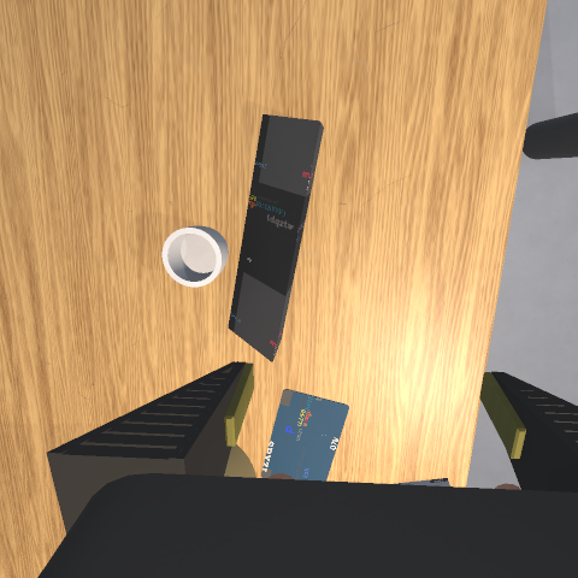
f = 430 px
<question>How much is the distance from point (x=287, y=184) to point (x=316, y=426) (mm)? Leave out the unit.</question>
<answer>192</answer>
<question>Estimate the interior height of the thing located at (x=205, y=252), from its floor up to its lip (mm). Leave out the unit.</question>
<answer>20</answer>
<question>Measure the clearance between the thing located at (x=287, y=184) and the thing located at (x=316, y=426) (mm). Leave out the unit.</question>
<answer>41</answer>
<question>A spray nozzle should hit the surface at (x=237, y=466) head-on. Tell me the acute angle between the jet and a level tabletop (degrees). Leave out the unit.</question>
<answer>0</answer>
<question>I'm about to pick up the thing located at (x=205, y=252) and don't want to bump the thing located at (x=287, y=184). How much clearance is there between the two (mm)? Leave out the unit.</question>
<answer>8</answer>
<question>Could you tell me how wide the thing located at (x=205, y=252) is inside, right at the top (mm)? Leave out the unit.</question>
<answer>33</answer>
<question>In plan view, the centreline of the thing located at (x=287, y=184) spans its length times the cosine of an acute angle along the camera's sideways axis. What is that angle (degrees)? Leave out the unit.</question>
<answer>79</answer>
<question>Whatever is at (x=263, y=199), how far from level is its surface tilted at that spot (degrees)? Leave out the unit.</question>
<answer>45</answer>
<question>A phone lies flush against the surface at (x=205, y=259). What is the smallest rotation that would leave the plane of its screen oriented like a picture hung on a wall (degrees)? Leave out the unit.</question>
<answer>90</answer>
